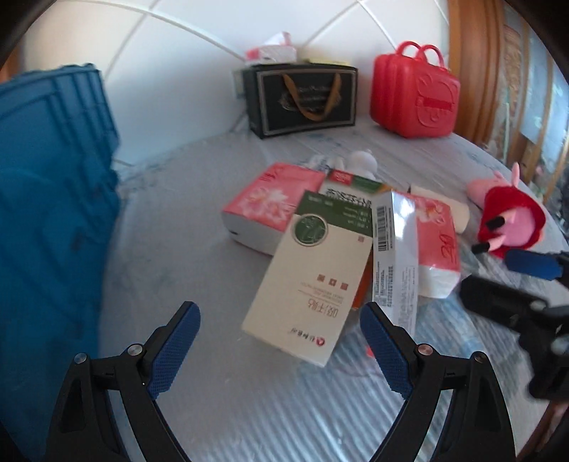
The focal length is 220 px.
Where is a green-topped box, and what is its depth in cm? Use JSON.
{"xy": [309, 280], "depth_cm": 16.9}
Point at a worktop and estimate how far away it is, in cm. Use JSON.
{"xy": [320, 408], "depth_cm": 14.3}
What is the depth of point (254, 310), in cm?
17.0
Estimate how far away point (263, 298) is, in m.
0.172
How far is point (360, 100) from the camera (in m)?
0.587
